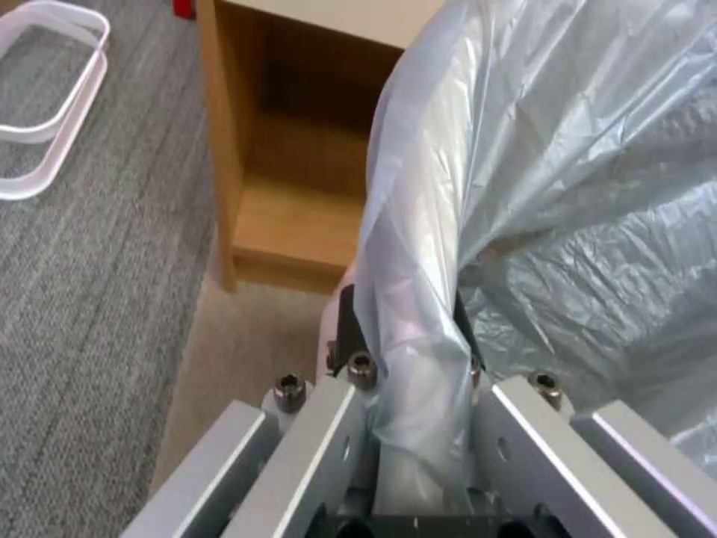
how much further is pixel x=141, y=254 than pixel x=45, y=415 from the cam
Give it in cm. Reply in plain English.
Roughly 9.9 cm farther from the camera.
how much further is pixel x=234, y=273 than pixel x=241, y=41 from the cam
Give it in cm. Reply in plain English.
Roughly 9.1 cm farther from the camera.
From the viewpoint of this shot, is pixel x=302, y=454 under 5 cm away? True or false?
False.
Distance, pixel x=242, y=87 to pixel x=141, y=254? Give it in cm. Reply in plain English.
Best guess: 21.3 cm.
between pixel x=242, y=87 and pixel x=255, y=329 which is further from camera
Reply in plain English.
Probably pixel x=255, y=329.
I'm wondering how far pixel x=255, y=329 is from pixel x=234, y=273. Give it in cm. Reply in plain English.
It's about 5.7 cm.
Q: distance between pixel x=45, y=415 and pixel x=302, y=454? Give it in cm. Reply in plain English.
Estimated: 42.0 cm.
